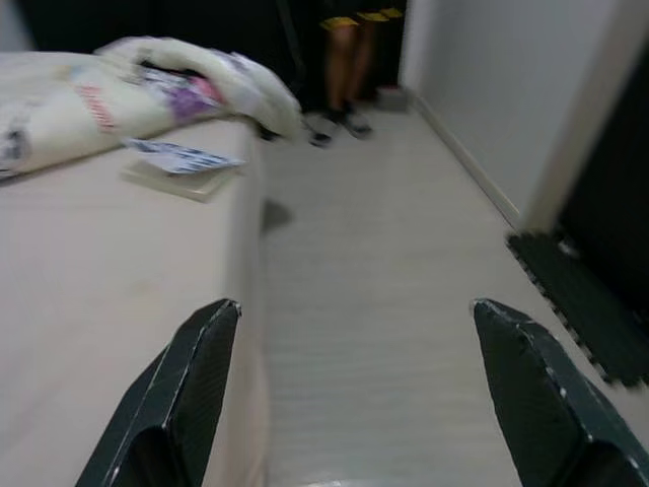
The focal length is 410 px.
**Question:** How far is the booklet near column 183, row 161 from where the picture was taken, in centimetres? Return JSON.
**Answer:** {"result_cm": 81.3}

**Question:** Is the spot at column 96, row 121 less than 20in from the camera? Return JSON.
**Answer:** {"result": false}

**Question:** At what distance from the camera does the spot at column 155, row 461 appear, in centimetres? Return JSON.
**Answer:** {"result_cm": 6.7}

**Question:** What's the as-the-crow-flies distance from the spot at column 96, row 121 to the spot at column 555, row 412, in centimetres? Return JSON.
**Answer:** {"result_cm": 98.9}

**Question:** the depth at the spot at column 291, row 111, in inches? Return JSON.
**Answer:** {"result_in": 44.9}

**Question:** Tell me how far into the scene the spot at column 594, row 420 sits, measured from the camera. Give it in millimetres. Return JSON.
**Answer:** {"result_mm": 67}

